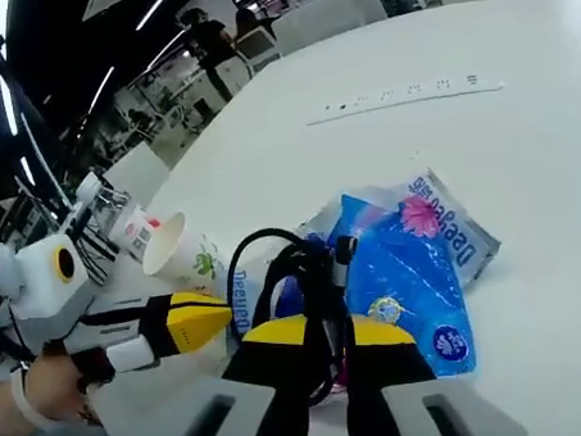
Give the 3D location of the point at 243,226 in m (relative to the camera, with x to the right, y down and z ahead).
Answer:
(-0.058, 0.011, 0.329)

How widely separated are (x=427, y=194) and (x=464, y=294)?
0.082 m

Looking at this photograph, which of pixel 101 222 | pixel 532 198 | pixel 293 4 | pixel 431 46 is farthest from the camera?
pixel 293 4

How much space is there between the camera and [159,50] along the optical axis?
383.2 centimetres

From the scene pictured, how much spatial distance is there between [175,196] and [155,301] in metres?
0.403

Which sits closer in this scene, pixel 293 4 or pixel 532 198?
pixel 532 198

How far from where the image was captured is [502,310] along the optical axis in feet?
0.399

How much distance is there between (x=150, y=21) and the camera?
11.179 ft

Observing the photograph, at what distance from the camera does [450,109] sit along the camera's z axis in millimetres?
256

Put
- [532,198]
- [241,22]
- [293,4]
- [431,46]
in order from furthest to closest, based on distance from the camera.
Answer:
[293,4] > [241,22] > [431,46] > [532,198]

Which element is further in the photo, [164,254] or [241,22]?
[241,22]

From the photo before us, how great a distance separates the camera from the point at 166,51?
3872 millimetres

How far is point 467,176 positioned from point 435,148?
0.180 feet

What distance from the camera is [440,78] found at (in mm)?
300

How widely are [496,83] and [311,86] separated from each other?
375mm

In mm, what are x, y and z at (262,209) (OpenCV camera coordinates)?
(-34, -10, 328)

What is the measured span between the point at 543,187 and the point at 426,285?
0.130 metres

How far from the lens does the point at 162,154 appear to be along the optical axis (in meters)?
3.861

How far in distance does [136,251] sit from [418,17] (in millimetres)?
846

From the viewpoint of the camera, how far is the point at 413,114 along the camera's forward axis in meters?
0.287

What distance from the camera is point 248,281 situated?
0.802 feet

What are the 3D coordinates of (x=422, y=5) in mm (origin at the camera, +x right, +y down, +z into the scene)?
(1245, -2117, 1832)

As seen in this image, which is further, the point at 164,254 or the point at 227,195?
the point at 227,195
